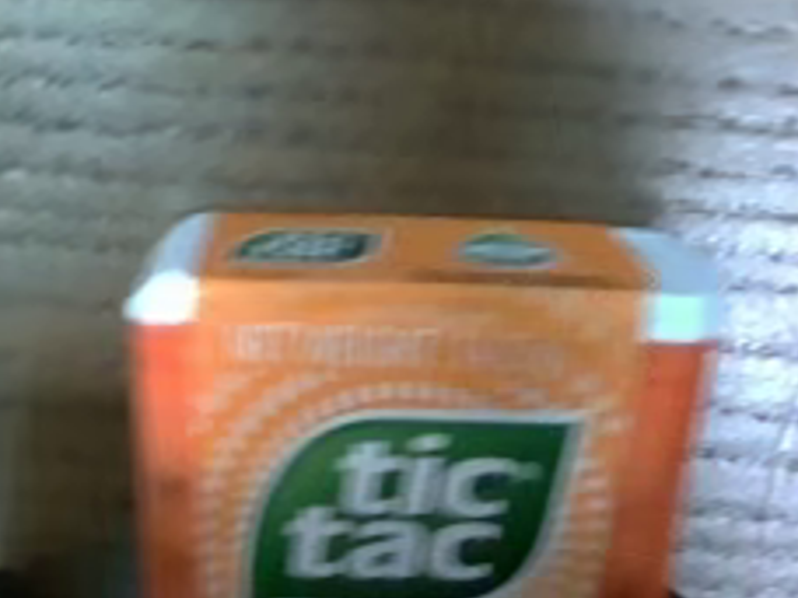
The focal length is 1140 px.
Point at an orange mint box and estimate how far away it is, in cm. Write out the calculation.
Position in the image: (421, 382)
Endpoints: (145, 535), (673, 535)
Size in pixels = 673 - 145 = 528 px
Physical size ≈ 3.5 cm
Distance = focal length · physical size / size in pixels = 1140 · 3.5 / 528 = 7.6 cm
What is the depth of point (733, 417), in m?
0.09
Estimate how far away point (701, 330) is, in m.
0.07
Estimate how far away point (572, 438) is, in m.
0.07
